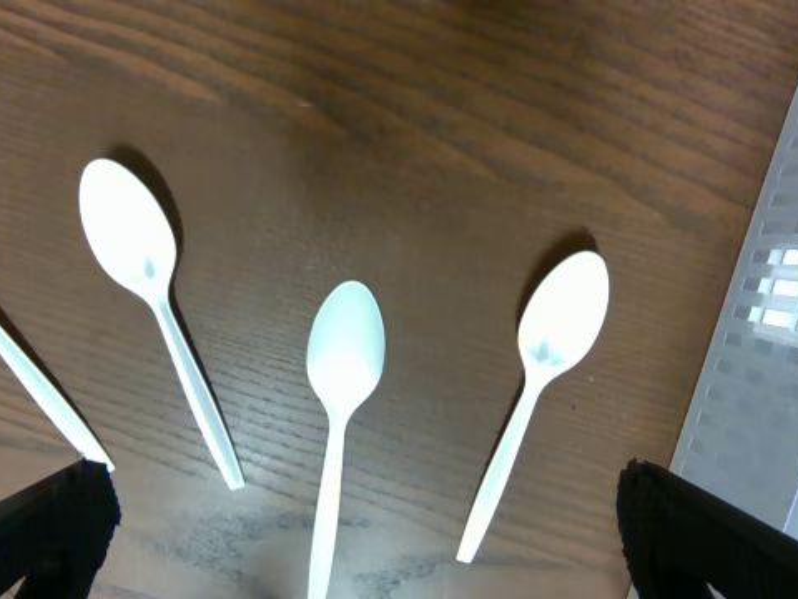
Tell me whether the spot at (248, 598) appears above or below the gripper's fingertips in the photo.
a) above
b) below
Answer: b
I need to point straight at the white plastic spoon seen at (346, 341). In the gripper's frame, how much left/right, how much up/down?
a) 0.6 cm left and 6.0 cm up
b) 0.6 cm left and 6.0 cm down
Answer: b
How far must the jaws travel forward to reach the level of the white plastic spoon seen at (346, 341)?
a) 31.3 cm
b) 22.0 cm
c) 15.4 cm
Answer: c
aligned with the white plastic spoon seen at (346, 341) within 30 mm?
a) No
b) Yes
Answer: a
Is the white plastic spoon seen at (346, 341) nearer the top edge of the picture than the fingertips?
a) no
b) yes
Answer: b
